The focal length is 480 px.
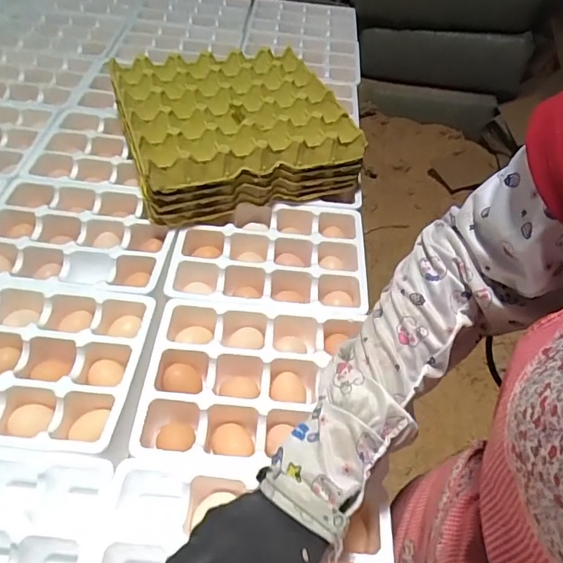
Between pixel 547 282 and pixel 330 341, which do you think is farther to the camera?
pixel 330 341

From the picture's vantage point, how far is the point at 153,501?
1.550 feet

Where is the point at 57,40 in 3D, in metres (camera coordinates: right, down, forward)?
(-0.469, -0.506, 1.003)

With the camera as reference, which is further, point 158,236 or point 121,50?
point 121,50

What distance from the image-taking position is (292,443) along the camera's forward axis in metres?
0.331

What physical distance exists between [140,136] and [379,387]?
449mm

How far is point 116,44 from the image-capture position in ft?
3.449

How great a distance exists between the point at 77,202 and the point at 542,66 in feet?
7.873

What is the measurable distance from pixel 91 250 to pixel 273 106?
33.0cm

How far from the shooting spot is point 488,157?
6.782 feet

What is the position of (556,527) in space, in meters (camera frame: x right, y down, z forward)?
(0.098, 0.088, 0.173)

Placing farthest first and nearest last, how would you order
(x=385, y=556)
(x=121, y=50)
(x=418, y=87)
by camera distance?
(x=418, y=87), (x=121, y=50), (x=385, y=556)

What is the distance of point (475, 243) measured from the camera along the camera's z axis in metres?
0.326

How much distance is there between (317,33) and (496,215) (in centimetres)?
96.7

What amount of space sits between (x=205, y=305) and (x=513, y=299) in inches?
13.19

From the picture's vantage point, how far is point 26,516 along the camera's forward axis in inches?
15.86

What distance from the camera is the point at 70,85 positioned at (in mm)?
894

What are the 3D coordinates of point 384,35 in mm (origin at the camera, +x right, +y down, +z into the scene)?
(471, -1120, 2187)

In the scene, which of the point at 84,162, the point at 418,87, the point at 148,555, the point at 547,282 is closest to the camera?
the point at 547,282

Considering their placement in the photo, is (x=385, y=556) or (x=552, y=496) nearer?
(x=552, y=496)

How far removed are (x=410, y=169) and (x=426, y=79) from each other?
0.513 metres

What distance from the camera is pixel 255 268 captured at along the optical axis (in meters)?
0.604

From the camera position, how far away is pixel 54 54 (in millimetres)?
964
